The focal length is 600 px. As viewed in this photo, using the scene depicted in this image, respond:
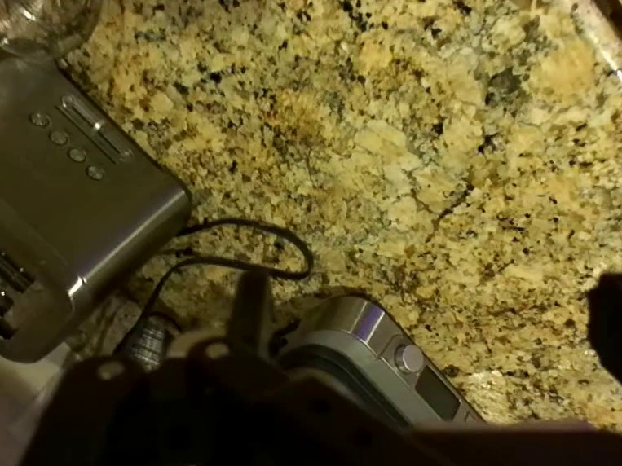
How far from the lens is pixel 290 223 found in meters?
0.65

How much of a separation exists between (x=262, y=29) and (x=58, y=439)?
50.8 cm

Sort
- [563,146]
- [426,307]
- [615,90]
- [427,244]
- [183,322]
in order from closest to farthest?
[615,90]
[563,146]
[427,244]
[426,307]
[183,322]

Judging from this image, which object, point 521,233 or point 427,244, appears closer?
point 521,233

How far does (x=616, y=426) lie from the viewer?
65.0 cm

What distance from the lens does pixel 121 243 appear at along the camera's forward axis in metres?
0.58

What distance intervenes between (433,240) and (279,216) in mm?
168

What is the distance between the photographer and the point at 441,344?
2.204ft

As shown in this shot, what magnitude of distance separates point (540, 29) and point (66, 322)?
48.2cm

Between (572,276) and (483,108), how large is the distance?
19.1 cm

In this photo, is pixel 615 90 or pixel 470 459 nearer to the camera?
pixel 470 459

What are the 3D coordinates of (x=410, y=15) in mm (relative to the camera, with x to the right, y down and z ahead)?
(83, -182, 501)

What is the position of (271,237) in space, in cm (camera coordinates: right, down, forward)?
(-4.5, 0.5, 67.3)

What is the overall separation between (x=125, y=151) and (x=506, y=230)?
0.39 meters

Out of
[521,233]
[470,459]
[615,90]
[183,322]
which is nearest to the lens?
[470,459]

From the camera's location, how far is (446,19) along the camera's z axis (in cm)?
49.4

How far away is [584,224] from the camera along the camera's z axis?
54.4 cm

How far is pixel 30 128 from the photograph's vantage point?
0.56 meters

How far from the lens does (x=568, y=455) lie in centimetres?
8.9

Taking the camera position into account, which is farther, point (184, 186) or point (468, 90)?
point (184, 186)

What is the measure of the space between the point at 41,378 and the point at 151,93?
0.35 metres

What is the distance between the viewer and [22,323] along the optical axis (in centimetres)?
57.7

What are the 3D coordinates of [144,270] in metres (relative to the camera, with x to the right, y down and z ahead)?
(-0.213, 0.048, 0.770)
